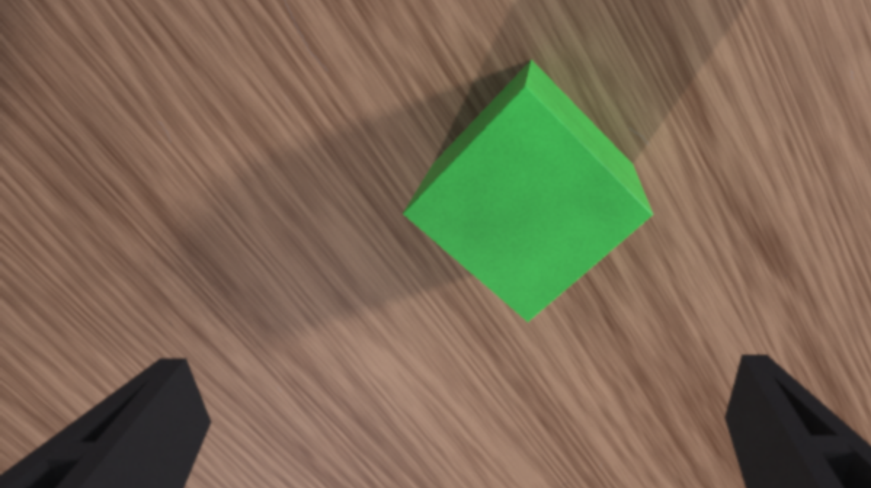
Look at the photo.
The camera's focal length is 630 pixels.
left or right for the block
right

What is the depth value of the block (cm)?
roughly 16.4 centimetres

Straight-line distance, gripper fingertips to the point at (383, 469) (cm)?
roughly 20.0 centimetres

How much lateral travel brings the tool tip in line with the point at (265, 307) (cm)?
8.8 centimetres to the left

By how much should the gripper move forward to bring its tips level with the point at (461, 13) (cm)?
roughly 13.5 centimetres

